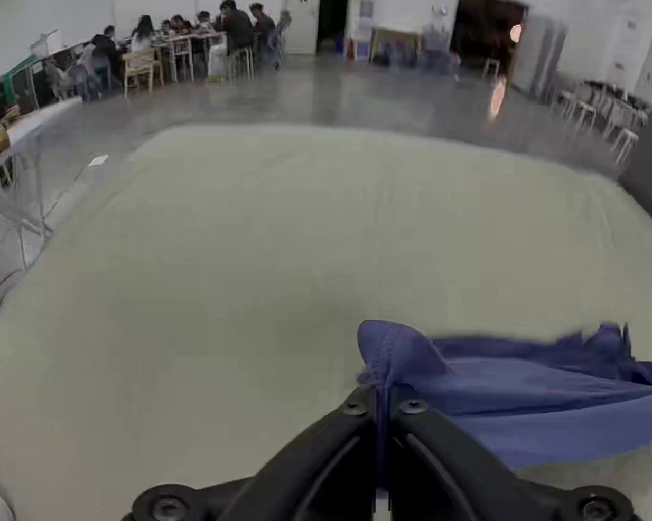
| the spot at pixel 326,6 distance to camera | 477.6 cm. |
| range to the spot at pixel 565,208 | 67.5 cm. |
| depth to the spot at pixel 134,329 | 42.2 cm. |
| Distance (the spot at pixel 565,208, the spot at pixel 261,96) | 336.0 cm. |
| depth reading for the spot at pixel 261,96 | 313.9 cm. |
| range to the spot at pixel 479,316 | 43.2 cm. |
